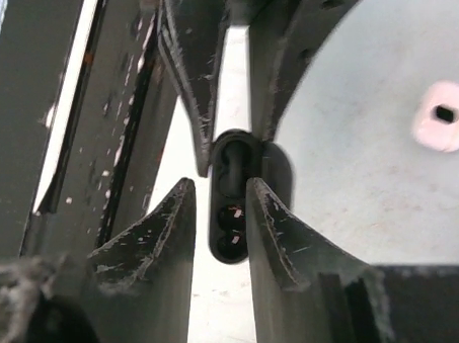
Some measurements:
Query: Is the case at (235, 240) positioned less than 11 cm from the arm's fingertips?
Result: Yes
